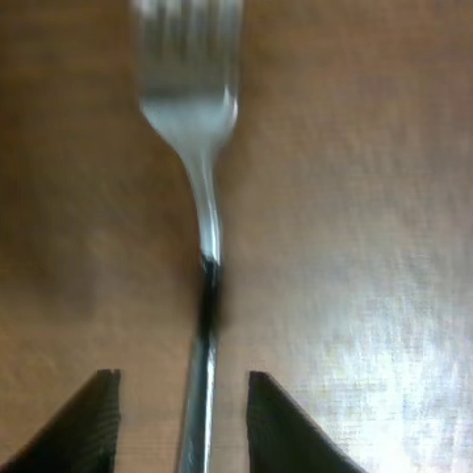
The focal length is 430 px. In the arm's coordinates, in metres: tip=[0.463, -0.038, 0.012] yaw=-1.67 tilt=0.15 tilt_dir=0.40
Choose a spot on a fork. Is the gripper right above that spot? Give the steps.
Fork: pixel (188, 28)
Going straight down, the gripper lands at: (182, 344)
Offset right in the picture ≈ 0.000 m
Offset up in the picture ≈ 0.076 m
Picture right, in the arm's axes = (cos(yaw), sin(yaw)) = (cos(-1.67), sin(-1.67)) = (-0.099, -0.995)
Picture up, in the arm's axes = (-sin(yaw), cos(yaw)) = (0.995, -0.099)
Move = offset right × picture right + offset up × picture up = 0.000 × (-0.099, -0.995) + 0.076 × (0.995, -0.099) = (0.076, -0.008) m
New position = tip + move = (0.463, -0.038) + (0.076, -0.008) = (0.539, -0.046) m
Length of the move = √(0.076² + (-0.008)²) = 0.076 m
Lined up (within 0.02 m)? 0.076 ≥ 0.02, so no
